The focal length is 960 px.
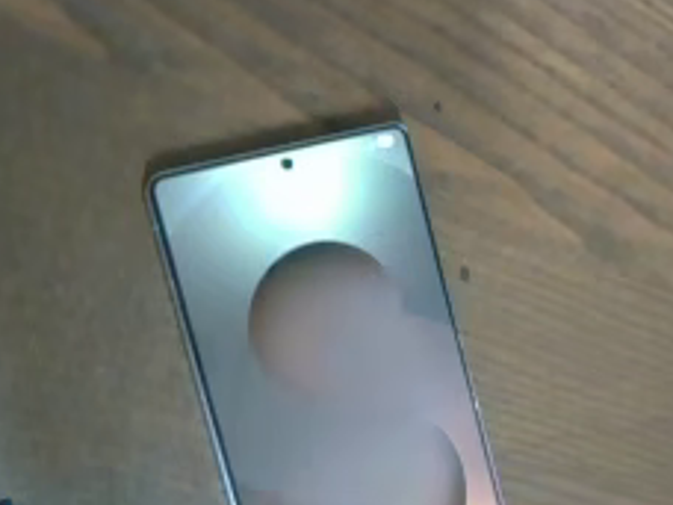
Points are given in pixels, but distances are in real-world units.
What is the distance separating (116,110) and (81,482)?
98 millimetres

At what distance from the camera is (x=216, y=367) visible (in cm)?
26.7

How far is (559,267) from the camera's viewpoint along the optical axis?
0.316 meters

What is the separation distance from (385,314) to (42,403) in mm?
93

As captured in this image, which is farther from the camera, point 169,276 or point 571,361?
point 571,361

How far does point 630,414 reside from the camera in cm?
32.3

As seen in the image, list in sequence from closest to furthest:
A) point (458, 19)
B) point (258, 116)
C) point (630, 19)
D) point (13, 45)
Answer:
point (13, 45) → point (258, 116) → point (458, 19) → point (630, 19)

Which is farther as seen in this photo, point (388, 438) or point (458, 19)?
point (458, 19)

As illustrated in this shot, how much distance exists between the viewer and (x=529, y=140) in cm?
31.5

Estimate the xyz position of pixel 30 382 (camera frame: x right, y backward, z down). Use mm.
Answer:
(-76, -260, 33)

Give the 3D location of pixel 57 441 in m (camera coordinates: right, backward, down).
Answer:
(-0.070, -0.262, 0.048)

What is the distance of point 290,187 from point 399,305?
0.153ft

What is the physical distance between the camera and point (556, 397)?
0.313 m

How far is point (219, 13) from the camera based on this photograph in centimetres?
28.1

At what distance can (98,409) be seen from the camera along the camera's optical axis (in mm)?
265

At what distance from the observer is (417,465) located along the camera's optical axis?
0.284 m

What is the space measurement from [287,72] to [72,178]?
67mm

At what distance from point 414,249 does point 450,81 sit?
0.193 ft

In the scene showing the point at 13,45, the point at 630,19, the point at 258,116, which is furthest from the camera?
the point at 630,19

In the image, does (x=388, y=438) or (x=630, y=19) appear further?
(x=630, y=19)

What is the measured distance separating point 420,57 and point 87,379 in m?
0.136

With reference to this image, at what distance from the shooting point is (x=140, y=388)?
0.883 feet

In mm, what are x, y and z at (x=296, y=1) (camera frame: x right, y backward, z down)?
(-11, -289, -74)
